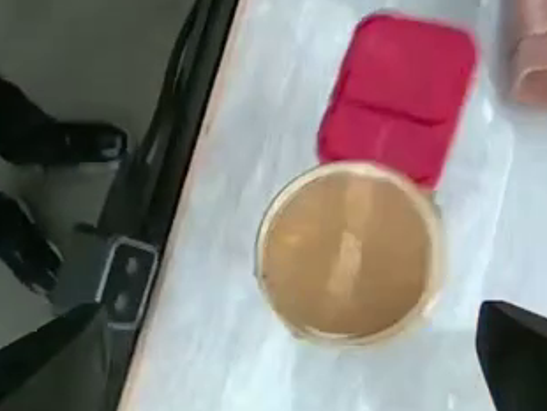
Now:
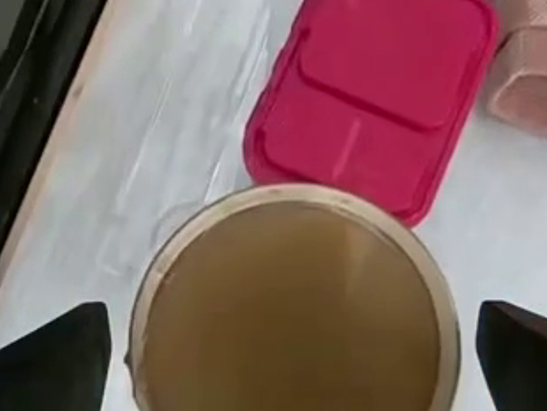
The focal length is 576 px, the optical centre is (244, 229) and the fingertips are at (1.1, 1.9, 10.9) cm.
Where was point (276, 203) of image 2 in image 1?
[331, 175]
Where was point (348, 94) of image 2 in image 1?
[380, 107]
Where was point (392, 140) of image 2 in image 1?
[412, 132]
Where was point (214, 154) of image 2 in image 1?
[304, 165]
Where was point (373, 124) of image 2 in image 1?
[397, 124]
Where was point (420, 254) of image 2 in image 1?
[420, 195]
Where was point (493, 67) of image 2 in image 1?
[511, 68]
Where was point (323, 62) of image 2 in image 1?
[362, 89]
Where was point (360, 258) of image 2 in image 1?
[384, 202]
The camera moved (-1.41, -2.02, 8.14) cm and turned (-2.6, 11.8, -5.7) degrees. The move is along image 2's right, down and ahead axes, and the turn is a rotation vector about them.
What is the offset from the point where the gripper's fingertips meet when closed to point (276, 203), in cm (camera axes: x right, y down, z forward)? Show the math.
In image 1: (331, 175)
Lens distortion: small
Corrected for the turn = (331, 175) rotated by (2.6, -11.8, 5.7) degrees = (218, 152)
Disparity in x = 218 - 276 = -58 px
Pixels from centre = 218 - 244 = -26 px
Depth = (focal length * move right - pixels from centre * move ahead) / disparity = (576 * (-1.41) - (-26) * 8.14) / (-58) = (-812.16 - (-211.64)) / (-58) = -600.52 / (-58) = 10.4 cm
Right of the camera = (x - centre x) * depth / focal length = (276 - 244) * 10.4 / 576 = 0.6 cm
Down from the camera = (y - centre y) * depth / focal length = (203 - 229) * 10.4 / 576 = -0.5 cm
Offset = (right, down, depth) - fingertips = (0.6, -0.5, 10.4) - (1.1, 1.9, 10.9) = (-0.5, -2.4, -0.5) cm
If I closed now, would that point be between the fingertips? no
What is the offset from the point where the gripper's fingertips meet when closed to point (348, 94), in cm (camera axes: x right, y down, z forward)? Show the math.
In image 1: (380, 107)
Lens distortion: small
Corrected for the turn = (380, 107) rotated by (2.6, -11.8, 5.7) degrees = (272, 91)
Disparity in x = 272 - 348 = -76 px
Pixels from centre = 272 - 244 = 28 px
Depth = (focal length * move right - pixels from centre * move ahead) / disparity = (576 * (-1.41) - 28 * 8.14) / (-76) = (-812.16 - 227.92) / (-76) = -1040.08 / (-76) = 13.7 cm
Right of the camera = (x - centre x) * depth / focal length = (348 - 244) * 13.7 / 576 = 2.5 cm
Down from the camera = (y - centre y) * depth / focal length = (94 - 229) * 13.7 / 576 = -3.2 cm
Offset = (right, down, depth) - fingertips = (2.5, -3.2, 13.7) - (1.1, 1.9, 10.9) = (1.4, -5.1, 2.8) cm
If I closed now, would that point be between the fingertips? no
